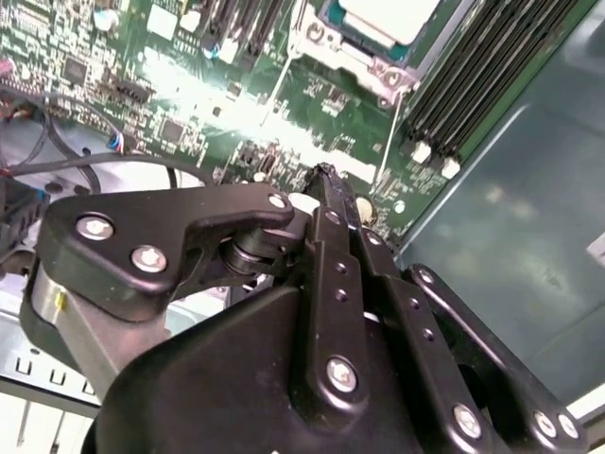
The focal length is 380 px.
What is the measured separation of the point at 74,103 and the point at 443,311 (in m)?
0.226

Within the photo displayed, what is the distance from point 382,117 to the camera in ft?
0.710

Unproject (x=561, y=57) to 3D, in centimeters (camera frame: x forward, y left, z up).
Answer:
(19.1, -13.4, 8.6)

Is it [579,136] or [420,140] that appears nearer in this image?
[579,136]

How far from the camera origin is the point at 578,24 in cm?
18.9

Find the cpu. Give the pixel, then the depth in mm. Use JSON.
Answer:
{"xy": [387, 14], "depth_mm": 181}

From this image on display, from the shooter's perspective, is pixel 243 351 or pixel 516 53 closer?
pixel 243 351

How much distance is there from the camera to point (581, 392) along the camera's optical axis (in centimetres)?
11.0

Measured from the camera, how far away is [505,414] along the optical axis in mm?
86

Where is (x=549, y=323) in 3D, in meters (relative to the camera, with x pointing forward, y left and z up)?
(0.138, -0.092, -0.037)

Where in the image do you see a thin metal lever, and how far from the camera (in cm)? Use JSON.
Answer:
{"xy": [388, 142], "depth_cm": 22.3}

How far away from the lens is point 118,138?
208 mm

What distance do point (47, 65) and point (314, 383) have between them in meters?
0.233

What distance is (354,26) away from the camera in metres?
0.185

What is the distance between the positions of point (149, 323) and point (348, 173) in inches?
7.16

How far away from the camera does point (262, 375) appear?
6.5cm

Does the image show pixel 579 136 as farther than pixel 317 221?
Yes

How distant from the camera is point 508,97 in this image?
8.14 inches

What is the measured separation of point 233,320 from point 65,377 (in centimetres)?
20.3
